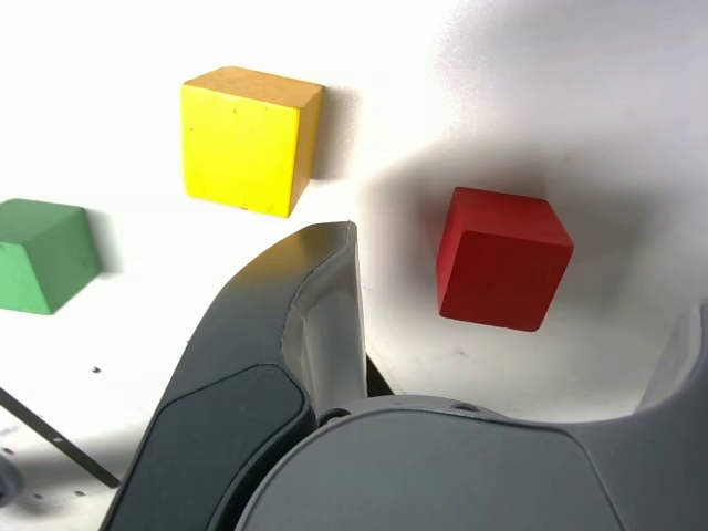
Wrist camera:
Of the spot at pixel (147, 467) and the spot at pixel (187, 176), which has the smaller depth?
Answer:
It's the spot at pixel (147, 467).
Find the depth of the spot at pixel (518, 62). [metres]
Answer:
About 0.157 metres.
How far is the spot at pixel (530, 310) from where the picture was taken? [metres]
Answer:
I'd estimate 0.166 metres.
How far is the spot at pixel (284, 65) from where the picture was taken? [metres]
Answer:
The camera is 0.168 metres from the spot at pixel (284, 65).
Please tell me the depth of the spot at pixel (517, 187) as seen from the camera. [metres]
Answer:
The camera is 0.182 metres from the spot at pixel (517, 187).
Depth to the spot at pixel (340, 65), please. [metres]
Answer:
It's about 0.166 metres away.
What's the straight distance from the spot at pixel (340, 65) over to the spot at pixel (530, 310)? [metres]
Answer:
Best guess: 0.119 metres.
